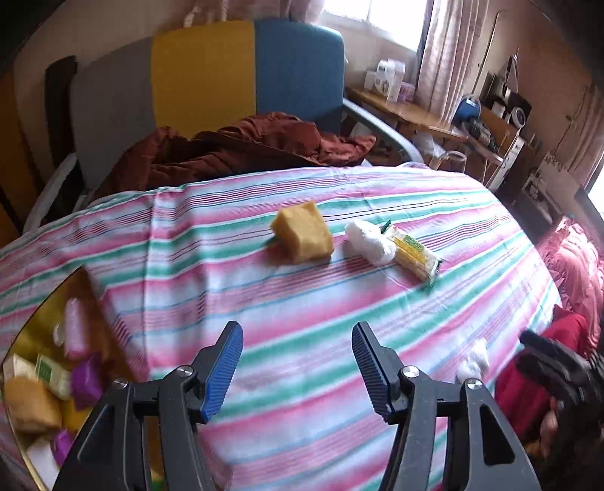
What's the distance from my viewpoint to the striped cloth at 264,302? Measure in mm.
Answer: 245 millimetres
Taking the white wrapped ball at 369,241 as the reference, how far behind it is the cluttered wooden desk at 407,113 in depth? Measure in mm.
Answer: 524 millimetres
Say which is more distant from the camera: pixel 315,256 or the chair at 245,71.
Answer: the chair at 245,71
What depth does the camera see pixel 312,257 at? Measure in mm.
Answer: 286 millimetres
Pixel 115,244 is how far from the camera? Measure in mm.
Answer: 265 millimetres
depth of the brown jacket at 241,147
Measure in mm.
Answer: 435 millimetres
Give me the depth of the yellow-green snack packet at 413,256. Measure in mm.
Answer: 293 millimetres
